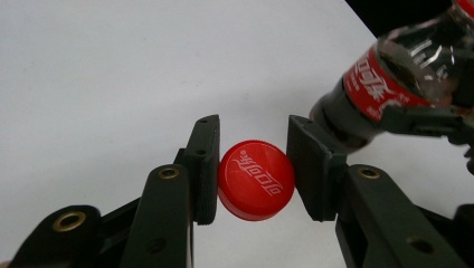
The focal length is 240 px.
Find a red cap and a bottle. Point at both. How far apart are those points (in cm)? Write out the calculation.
Red cap: pixel (255, 168), depth: about 9.0 cm
Bottle: pixel (408, 74), depth: about 16.2 cm
Offset in the image plane: about 12.1 cm
Depth offset = 16.2 - 9.0 = 7.2 cm
Total distance = sqrt(offset in the image plane^2 + depth offset^2) = sqrt(12.1^2 + 7.2^2) = 14.1 cm
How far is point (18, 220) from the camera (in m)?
0.17
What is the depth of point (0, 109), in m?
0.20
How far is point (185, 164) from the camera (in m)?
0.08
